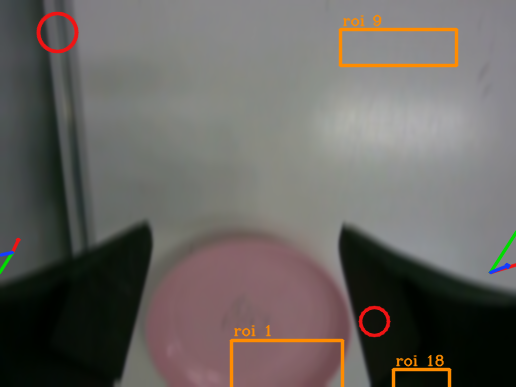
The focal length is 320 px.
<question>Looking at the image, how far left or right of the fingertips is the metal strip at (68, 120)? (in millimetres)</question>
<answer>left 165</answer>
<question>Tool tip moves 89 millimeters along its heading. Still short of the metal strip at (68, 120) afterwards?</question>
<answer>Yes.</answer>
